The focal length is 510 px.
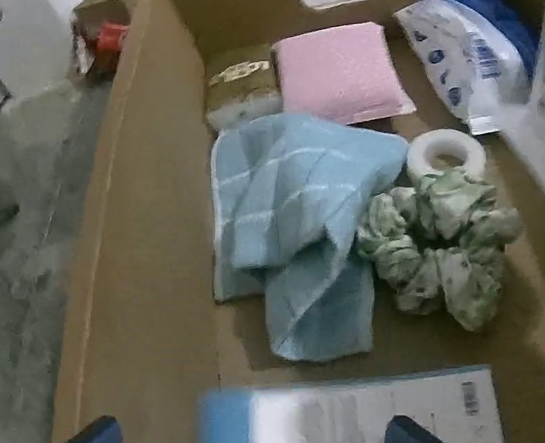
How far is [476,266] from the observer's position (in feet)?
0.730

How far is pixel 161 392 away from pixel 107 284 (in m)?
0.047

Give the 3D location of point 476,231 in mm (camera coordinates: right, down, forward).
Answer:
(97, 2, 231)

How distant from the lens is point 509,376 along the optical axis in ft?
0.676

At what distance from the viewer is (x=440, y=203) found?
24.2 centimetres

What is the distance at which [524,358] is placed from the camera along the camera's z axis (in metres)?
0.209

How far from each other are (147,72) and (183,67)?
7.3 centimetres

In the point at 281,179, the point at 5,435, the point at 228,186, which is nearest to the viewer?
the point at 281,179

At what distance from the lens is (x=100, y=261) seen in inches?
6.74

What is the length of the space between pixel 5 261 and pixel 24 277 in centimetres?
8.7

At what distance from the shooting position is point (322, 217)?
22.3cm

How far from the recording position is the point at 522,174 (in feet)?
0.891

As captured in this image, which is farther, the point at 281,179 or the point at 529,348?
the point at 281,179

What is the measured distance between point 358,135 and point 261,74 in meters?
0.116

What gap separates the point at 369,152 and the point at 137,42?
14.4 cm

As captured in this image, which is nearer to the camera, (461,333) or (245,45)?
(461,333)

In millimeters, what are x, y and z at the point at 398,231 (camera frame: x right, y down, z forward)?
(61, 4, 242)

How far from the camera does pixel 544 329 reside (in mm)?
215

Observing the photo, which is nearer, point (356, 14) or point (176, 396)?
point (176, 396)

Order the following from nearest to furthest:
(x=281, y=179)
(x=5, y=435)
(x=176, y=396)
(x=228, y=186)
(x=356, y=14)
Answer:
(x=176, y=396)
(x=281, y=179)
(x=228, y=186)
(x=356, y=14)
(x=5, y=435)

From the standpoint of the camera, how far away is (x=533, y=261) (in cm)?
23.8

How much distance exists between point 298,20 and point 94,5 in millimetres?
1022

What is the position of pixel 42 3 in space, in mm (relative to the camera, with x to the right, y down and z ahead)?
(-605, -614, 1195)
